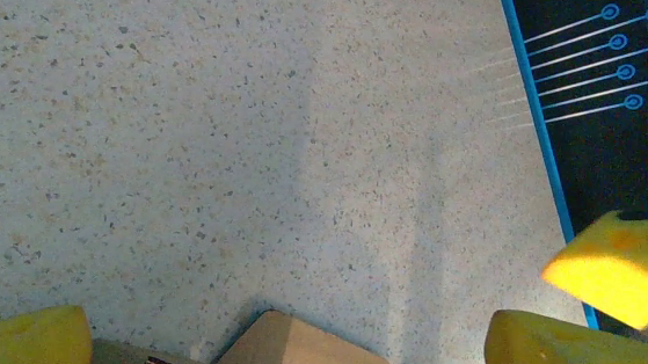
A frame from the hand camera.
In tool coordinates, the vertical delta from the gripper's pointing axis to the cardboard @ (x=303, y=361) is 5.3 inches down.
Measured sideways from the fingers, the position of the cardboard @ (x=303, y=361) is 0.4 inches right.
